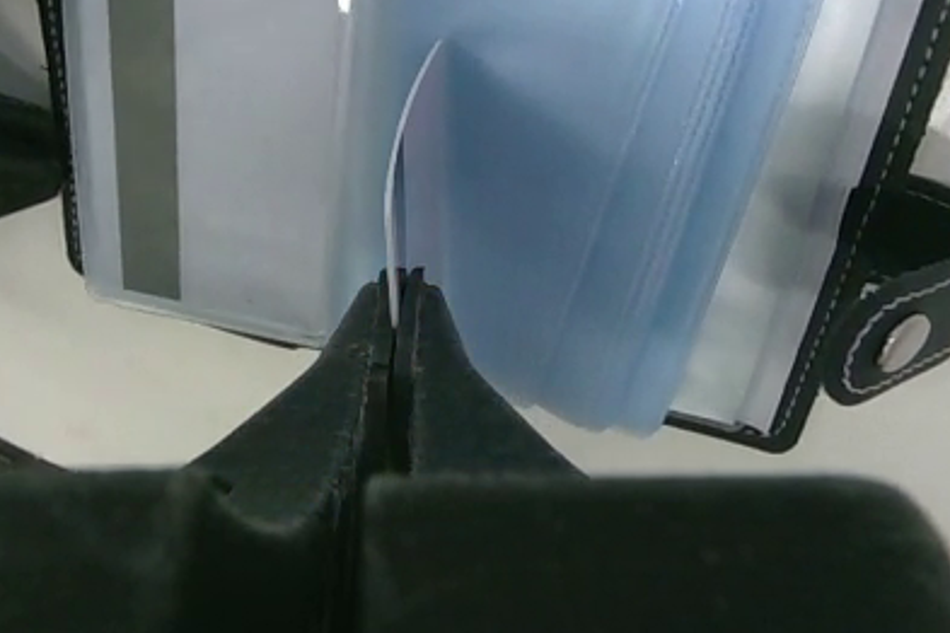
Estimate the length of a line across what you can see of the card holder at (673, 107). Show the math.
Real size ≈ 15.6 cm
Edges: (52, 53), (902, 193)
Apparent size = √((902 - 52)² + (193 - 53)²) = 861 px
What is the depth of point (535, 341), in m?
0.18
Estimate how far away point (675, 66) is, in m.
0.15
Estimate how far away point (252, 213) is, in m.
0.18
